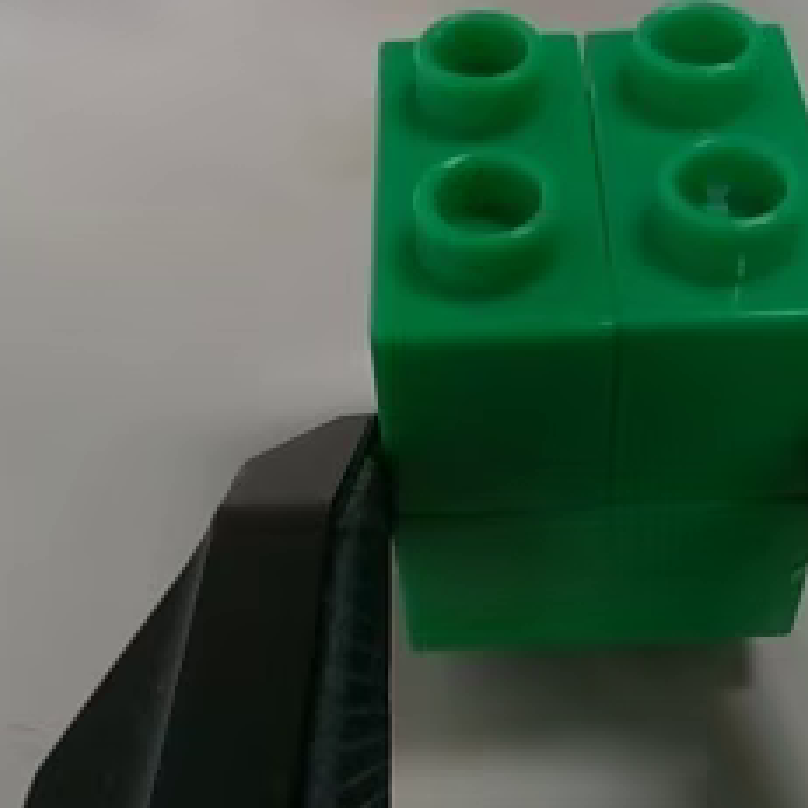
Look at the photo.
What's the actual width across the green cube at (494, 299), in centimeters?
1.6 cm wide.
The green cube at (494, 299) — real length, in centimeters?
It's about 3.7 cm long.
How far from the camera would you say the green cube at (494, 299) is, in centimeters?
About 8.9 cm from the camera.
